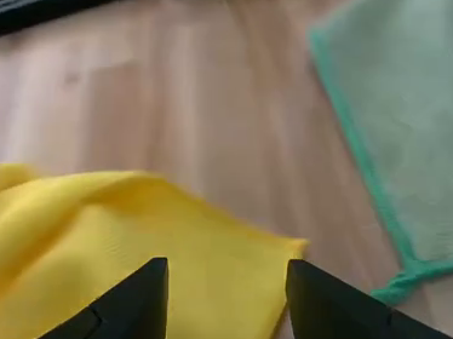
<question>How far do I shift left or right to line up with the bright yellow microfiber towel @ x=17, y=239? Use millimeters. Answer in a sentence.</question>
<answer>It comes to 101 millimeters left.</answer>
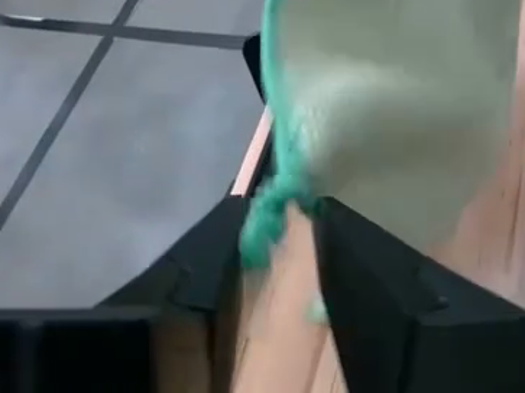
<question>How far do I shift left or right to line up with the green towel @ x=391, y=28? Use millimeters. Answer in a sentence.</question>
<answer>It comes to 35 millimeters right.</answer>
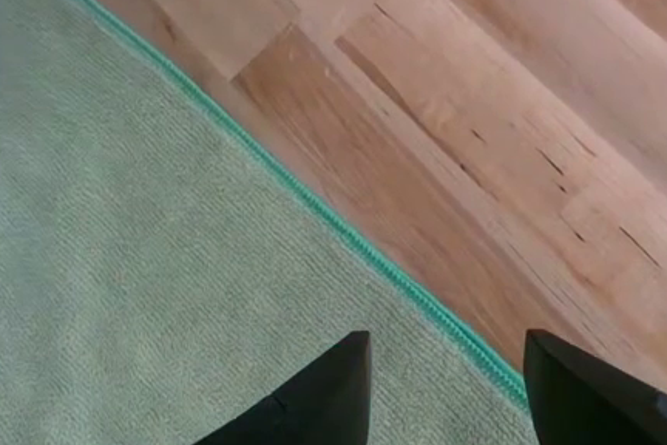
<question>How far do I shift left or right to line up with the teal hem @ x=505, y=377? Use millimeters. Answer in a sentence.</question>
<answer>It comes to 26 millimeters right.</answer>
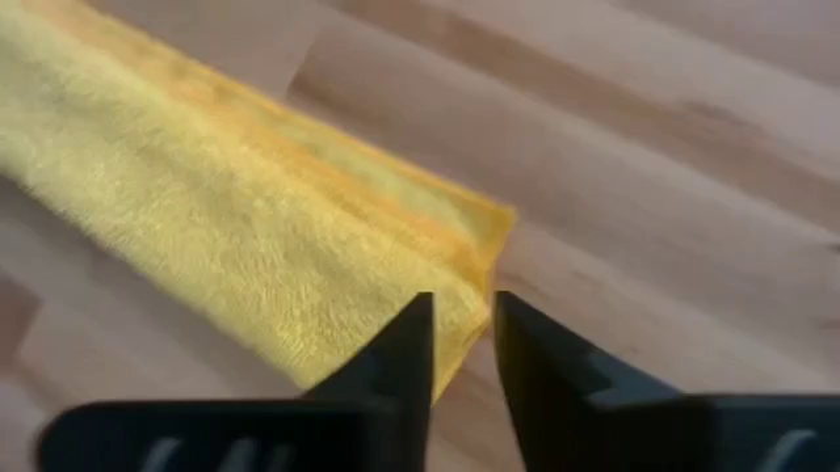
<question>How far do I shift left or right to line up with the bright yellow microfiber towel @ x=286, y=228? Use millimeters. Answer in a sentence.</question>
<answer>It comes to 64 millimeters left.</answer>
